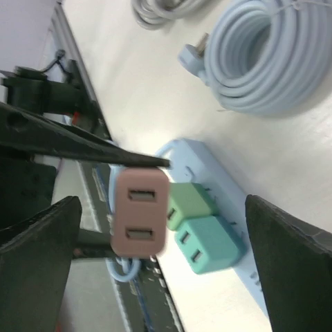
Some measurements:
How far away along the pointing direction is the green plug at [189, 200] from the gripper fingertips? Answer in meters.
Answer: Roughly 0.060 m ahead of the tips.
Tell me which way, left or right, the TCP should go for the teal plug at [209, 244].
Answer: Right, that's it.
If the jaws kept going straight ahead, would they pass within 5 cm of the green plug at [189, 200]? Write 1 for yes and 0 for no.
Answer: 0
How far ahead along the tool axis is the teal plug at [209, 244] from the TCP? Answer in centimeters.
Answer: The teal plug at [209, 244]: 1.7 cm.
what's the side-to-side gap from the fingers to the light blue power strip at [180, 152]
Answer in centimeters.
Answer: I'd say 1.8 cm right.
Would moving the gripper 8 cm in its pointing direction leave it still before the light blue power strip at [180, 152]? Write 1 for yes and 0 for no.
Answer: 1
